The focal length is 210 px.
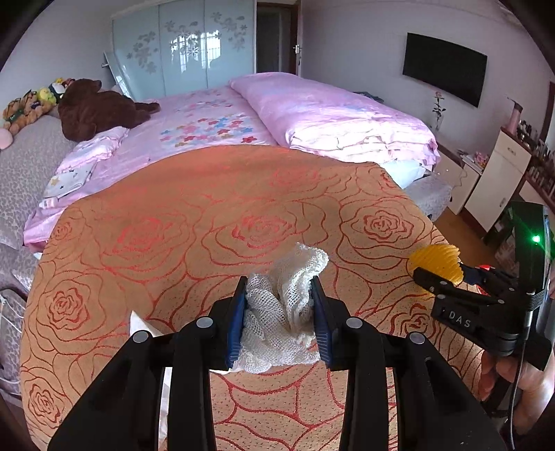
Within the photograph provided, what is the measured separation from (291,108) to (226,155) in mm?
436

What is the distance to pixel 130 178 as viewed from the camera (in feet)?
1.074

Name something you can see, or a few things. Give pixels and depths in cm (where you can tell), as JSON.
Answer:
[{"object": "yellow net", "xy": [435, 260]}, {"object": "white paper scrap", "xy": [142, 326]}, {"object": "pink quilt", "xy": [333, 121], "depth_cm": 62.0}, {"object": "crumpled white foam net", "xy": [283, 312]}, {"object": "orange rose-patterned cloth", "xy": [225, 222], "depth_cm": 24.1}]

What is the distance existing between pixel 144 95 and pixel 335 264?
146.76 inches

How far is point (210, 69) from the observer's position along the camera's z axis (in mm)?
2513

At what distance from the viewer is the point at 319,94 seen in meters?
0.858

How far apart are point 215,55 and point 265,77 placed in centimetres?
195.7

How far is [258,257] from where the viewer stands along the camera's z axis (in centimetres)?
21.1

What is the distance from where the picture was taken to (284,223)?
0.245m

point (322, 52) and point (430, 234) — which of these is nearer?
point (430, 234)

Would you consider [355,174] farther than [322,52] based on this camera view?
No

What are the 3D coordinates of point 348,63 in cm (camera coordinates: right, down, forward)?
(99.3, -233.6, 218.3)

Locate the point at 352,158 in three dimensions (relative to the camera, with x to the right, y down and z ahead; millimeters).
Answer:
(258, -253, 680)

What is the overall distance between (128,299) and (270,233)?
0.167m

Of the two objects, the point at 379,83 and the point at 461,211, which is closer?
the point at 461,211

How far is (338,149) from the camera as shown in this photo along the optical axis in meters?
0.644

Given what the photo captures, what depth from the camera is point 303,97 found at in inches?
30.80

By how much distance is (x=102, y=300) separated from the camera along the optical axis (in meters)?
0.156
